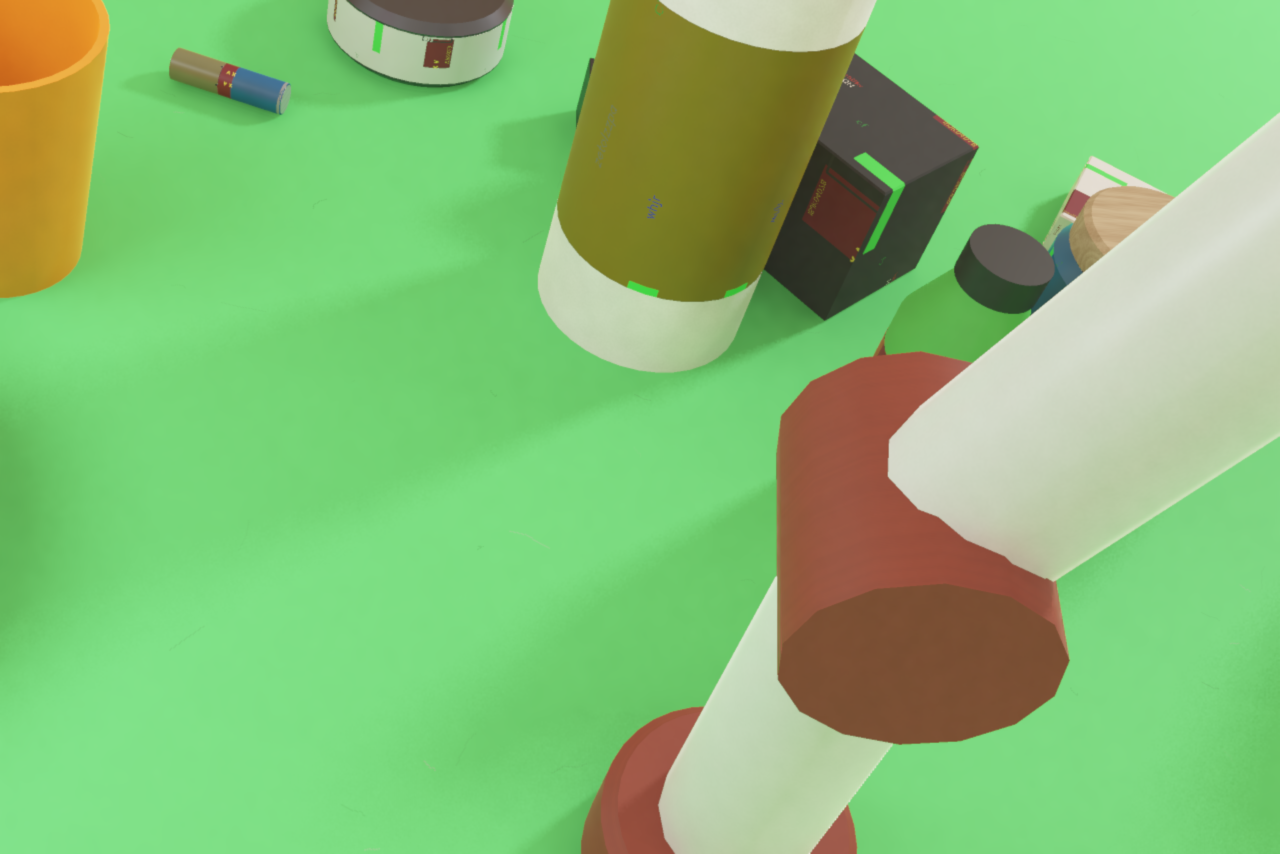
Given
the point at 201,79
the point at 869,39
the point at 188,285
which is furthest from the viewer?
the point at 869,39

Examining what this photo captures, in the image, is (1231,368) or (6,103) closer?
(1231,368)

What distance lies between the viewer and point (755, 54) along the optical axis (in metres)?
0.461

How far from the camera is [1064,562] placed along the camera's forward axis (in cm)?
28.0

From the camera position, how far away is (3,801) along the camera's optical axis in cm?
39.5

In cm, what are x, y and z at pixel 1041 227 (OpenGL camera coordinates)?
(20.2, 10.0, -71.0)

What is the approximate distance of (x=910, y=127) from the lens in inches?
23.77

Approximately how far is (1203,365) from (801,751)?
143mm

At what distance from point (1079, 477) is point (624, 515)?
0.893ft

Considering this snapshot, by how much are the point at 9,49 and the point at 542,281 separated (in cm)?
21.4

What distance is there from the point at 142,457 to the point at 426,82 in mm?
251

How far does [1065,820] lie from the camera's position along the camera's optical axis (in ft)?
1.570

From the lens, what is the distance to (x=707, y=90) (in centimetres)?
47.3

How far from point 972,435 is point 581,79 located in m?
0.464

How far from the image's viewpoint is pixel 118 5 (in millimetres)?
643

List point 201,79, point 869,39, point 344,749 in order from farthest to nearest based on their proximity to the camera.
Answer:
point 869,39
point 201,79
point 344,749

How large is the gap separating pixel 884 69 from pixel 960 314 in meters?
0.341

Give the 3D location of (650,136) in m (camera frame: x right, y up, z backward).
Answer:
(0.004, 0.102, -0.494)

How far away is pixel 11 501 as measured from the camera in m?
0.459

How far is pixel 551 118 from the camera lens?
668mm

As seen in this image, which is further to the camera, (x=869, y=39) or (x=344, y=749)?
(x=869, y=39)

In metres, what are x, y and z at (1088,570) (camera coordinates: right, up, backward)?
(0.178, -0.057, -0.559)

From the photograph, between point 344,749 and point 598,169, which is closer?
point 344,749
